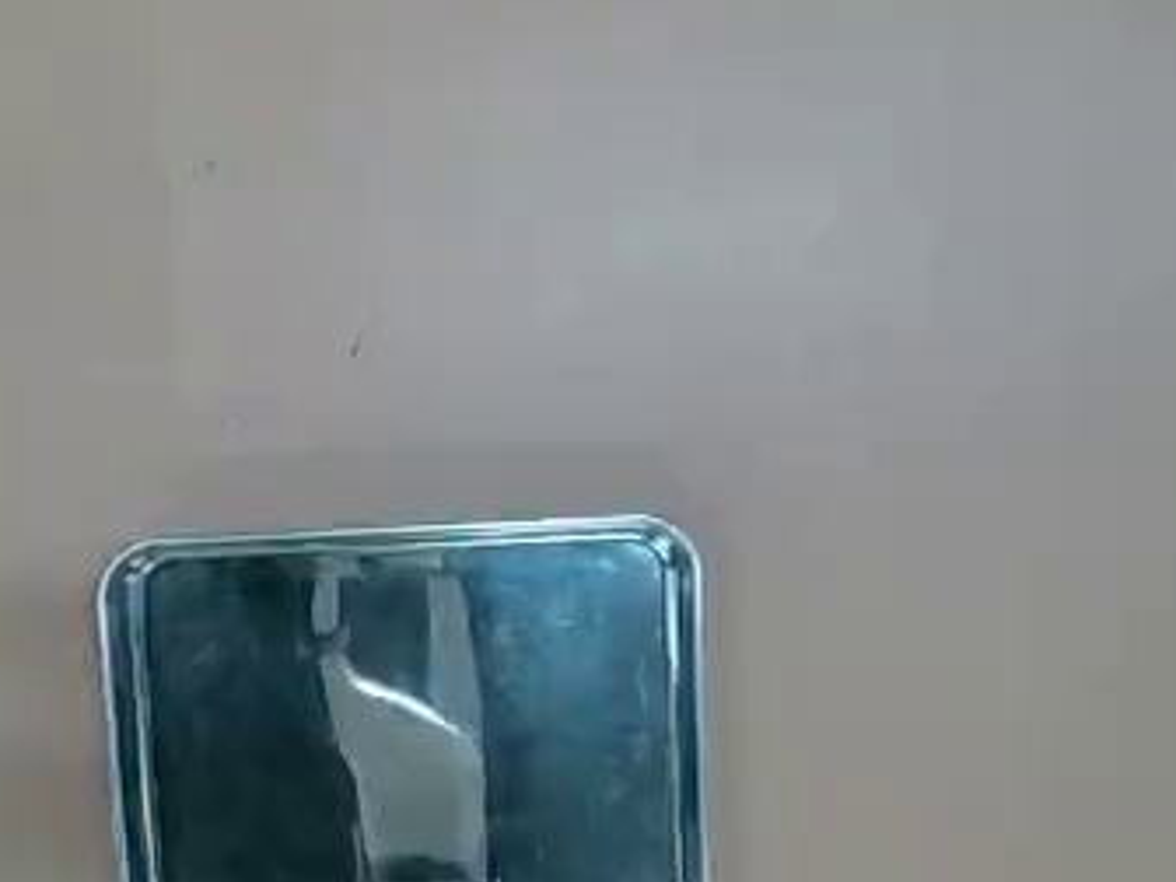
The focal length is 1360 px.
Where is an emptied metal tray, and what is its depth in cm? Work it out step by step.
Location: (411, 743)
Edge pixels: (117, 763), (697, 736)
Size in the image = sqrt((697 - 117)**2 + (763 - 736)**2) = 581 px
Real size ~ 26.3 cm
Distance from the camera = focal length * real size / size in the image = 1360 * 26.3 / 581 = 61.6 cm
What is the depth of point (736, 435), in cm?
61.1
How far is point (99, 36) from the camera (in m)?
0.591
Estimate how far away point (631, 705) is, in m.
0.613
